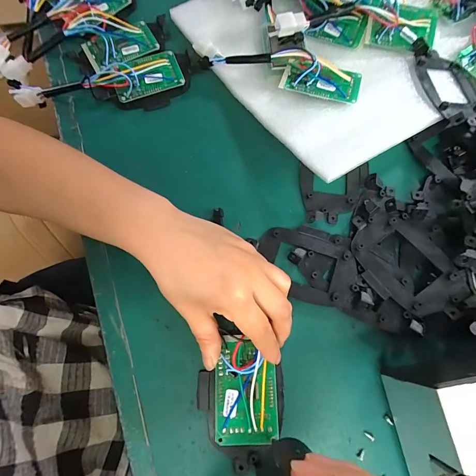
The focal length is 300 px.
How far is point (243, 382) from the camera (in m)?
0.236
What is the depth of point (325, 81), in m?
0.311
